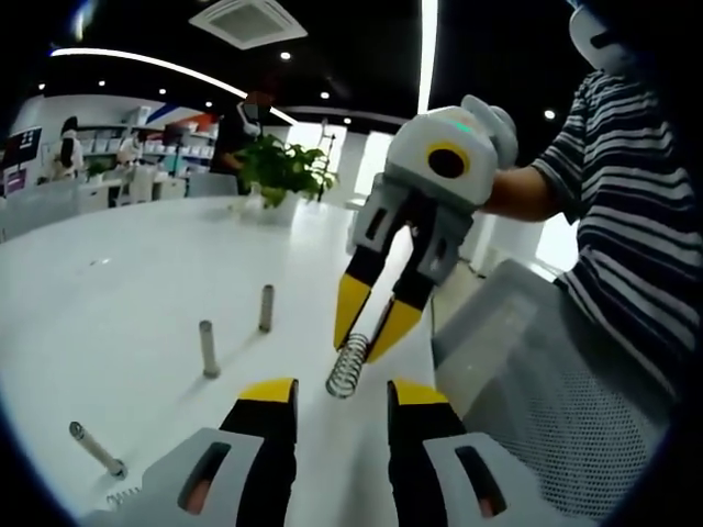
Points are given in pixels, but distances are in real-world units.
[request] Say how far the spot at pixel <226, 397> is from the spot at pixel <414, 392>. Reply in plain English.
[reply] Approximately 15.8cm.
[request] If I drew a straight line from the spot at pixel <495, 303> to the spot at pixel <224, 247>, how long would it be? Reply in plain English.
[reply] Close to 53.5cm.
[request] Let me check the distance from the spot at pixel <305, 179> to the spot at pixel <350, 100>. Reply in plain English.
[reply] 403.8cm
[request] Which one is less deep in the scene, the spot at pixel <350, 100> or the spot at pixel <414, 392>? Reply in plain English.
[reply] The spot at pixel <414, 392> is closest.
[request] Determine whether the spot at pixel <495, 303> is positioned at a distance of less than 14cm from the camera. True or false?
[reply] False.
